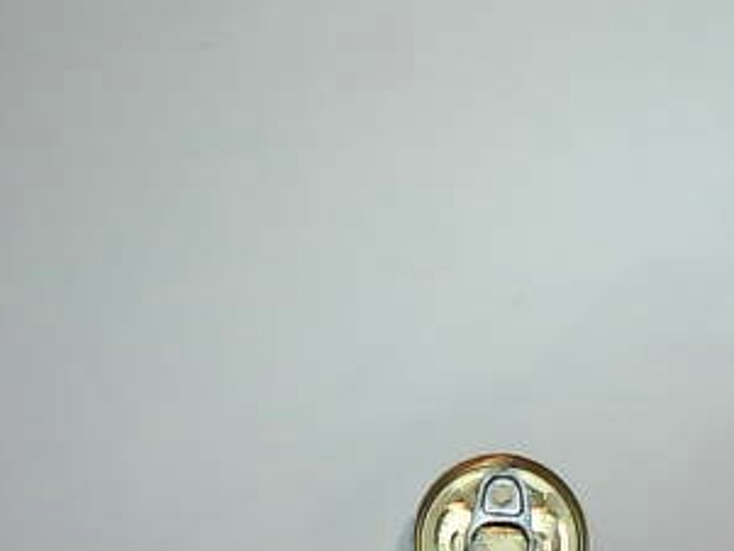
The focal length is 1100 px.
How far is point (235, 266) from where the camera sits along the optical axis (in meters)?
0.448

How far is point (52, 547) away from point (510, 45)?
0.284 metres

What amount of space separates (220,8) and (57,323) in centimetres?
17.4

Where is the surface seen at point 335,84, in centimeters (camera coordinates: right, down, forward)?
(-1.5, -8.6, 50.1)

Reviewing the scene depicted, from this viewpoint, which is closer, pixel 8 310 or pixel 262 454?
pixel 262 454

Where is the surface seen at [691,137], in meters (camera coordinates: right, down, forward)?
(0.144, -0.061, 0.479)

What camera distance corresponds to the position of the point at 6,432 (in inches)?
16.27

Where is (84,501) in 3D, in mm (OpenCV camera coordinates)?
(-91, 74, 398)

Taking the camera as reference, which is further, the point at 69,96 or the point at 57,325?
the point at 69,96

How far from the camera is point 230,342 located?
42.9 centimetres

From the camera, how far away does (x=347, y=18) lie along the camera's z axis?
0.524 m

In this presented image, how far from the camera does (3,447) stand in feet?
1.346

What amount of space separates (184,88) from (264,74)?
0.035 meters

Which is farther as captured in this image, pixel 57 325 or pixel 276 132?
pixel 276 132

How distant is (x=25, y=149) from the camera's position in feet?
1.584

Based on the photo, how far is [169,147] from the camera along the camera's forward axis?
0.482 metres

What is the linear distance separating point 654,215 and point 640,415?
94 mm

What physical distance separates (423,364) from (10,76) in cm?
22.7

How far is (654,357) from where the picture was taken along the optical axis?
419 millimetres

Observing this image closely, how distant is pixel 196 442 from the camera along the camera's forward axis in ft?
1.338

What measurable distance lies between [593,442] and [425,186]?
0.132 m

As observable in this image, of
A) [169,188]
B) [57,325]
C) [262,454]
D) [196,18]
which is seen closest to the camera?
[262,454]

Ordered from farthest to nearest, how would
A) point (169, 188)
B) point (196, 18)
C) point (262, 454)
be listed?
point (196, 18), point (169, 188), point (262, 454)
